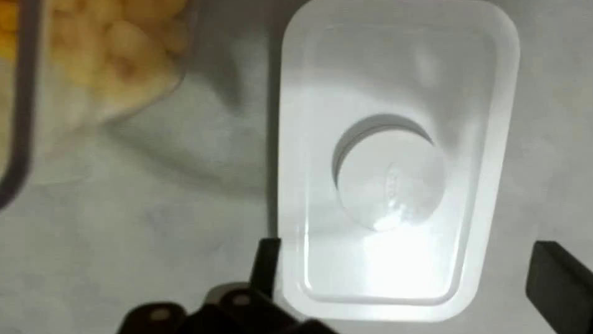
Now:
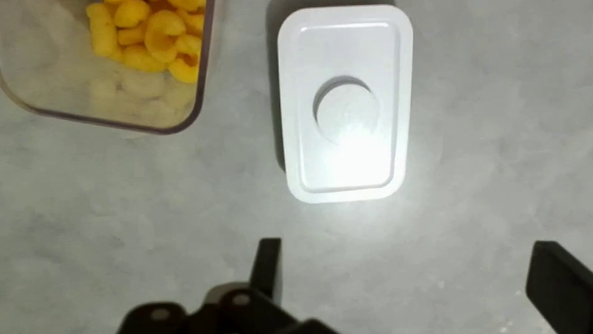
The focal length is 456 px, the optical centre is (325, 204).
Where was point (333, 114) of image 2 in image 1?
[365, 180]
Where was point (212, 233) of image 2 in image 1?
out of view
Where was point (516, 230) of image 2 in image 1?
out of view
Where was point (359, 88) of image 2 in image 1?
[414, 140]
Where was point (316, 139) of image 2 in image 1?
[334, 217]
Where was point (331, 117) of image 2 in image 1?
[363, 184]
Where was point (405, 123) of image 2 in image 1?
[486, 202]
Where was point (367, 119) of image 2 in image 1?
[423, 191]
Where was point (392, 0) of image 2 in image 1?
out of view
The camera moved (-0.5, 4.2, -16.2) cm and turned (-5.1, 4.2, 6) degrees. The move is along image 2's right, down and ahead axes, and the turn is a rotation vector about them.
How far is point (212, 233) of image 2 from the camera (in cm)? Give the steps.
In image 1: out of view, so can't triangulate
Depth by eye ≈ 44.5 cm
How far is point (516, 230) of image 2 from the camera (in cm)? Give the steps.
In image 1: out of view, so can't triangulate
Depth by eye ≈ 47.9 cm
